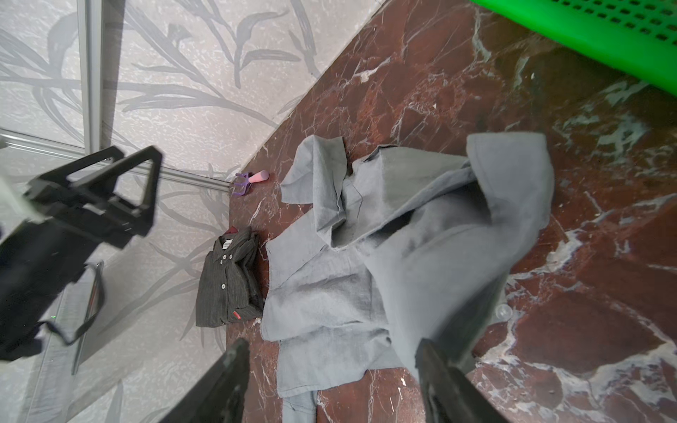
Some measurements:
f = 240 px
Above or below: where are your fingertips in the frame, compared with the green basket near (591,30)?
below
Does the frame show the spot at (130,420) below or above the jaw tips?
below
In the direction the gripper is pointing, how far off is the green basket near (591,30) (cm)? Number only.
11.7
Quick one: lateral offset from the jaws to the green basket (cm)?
16.5 right
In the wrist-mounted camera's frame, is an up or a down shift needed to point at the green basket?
up
